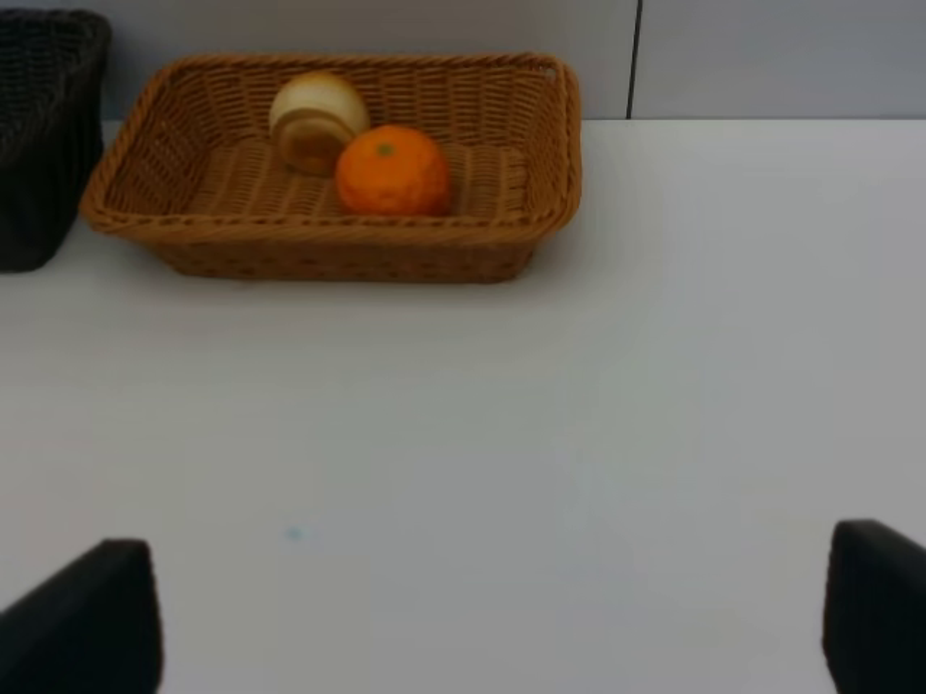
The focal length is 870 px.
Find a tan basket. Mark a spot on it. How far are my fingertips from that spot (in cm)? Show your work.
Where the fingertips would meet: at (493, 576), depth ≈ 12.0 cm
Tan basket: at (191, 184), depth ≈ 60.7 cm
Forward = object depth - fingertip depth = 60.7 - 12.0 = 48.7 cm
Right of the fingertips ≈ -19.0 cm
Down from the fingertips ≈ -14.8 cm
Distance = √(forward² + right² + down²) = √(48.7² + (-19.0)² + (-14.8)²) = 54.3 cm
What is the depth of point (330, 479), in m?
0.45
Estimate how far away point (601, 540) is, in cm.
41.5
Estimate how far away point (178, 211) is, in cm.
58.8
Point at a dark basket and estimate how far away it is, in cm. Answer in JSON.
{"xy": [52, 51], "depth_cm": 62.1}
